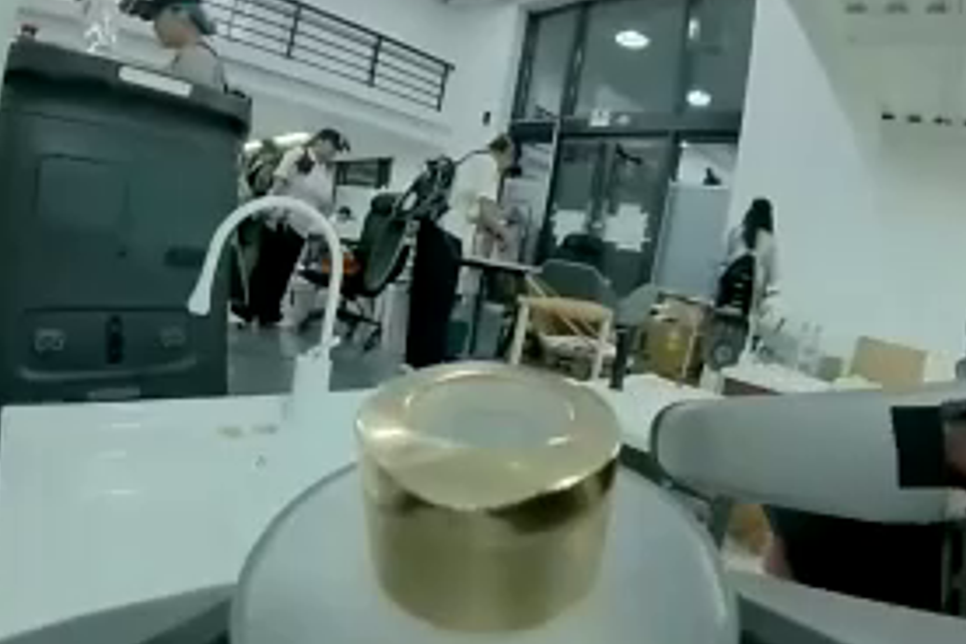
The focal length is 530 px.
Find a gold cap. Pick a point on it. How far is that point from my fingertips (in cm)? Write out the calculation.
Where the fingertips would meet: pixel (524, 567), depth ≈ 11.0 cm
Gold cap: pixel (484, 463), depth ≈ 7.0 cm
Ahead = object depth - fingertip depth = 7.0 - 11.0 = -4.0 cm
Right of the fingertips ≈ -0.8 cm
Down from the fingertips ≈ -3.5 cm
Straight-line distance = √(ahead² + right² + down²) = √((-4.0)² + (-0.8)² + (-3.5)²) = 5.4 cm
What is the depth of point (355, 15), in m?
6.248
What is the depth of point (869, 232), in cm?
403.6
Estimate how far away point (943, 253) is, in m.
3.619
